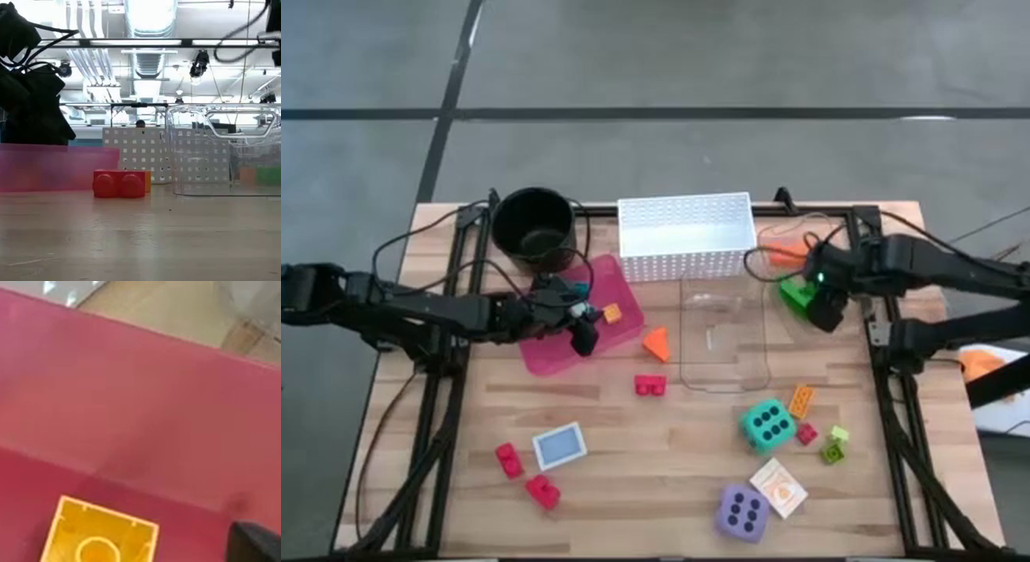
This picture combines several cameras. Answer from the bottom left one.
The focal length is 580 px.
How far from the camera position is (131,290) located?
284mm

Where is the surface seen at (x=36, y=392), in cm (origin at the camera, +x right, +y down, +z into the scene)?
(-3.6, -1.0, 19.4)

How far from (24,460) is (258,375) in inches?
3.49

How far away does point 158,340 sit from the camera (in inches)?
6.79

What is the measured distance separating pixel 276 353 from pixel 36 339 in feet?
0.461

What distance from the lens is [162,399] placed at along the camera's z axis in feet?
0.618

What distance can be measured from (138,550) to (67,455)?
0.169ft

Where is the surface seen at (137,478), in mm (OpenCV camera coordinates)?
(-2, 21, 215)

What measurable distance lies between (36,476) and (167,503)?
0.049 metres

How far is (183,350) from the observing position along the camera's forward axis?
0.569 feet

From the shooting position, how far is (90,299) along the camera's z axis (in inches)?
10.78

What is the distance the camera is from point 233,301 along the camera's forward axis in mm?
295

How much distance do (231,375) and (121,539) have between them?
6.0 cm

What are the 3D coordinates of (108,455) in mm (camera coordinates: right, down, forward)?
(-12, 12, 210)

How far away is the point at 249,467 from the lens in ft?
0.671

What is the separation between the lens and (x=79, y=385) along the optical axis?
189 millimetres

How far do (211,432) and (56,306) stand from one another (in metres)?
0.065

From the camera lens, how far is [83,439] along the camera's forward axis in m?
0.206
